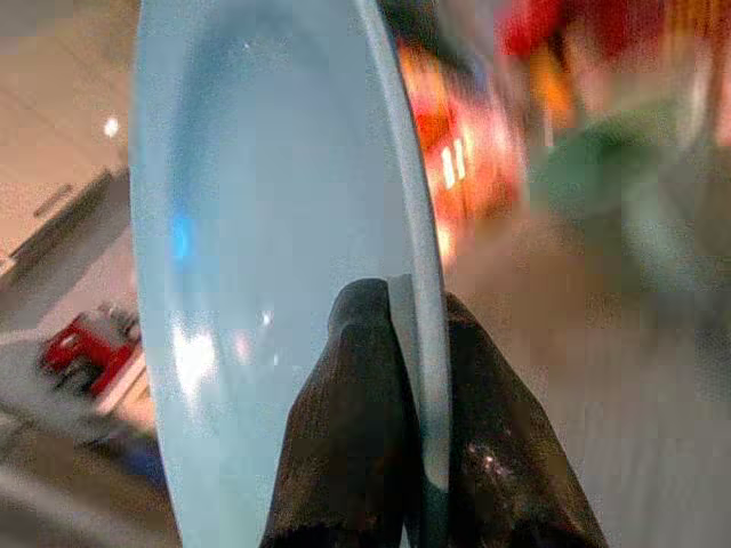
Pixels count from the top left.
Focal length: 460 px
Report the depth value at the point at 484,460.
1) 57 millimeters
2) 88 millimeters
1
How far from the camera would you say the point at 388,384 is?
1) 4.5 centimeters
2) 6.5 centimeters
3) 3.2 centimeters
2
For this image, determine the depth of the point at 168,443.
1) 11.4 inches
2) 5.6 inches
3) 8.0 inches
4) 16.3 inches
3
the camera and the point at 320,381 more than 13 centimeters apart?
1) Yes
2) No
2
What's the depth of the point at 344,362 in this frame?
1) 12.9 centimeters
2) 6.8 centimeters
2
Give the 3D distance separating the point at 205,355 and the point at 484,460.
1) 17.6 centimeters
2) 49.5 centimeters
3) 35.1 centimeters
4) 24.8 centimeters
1
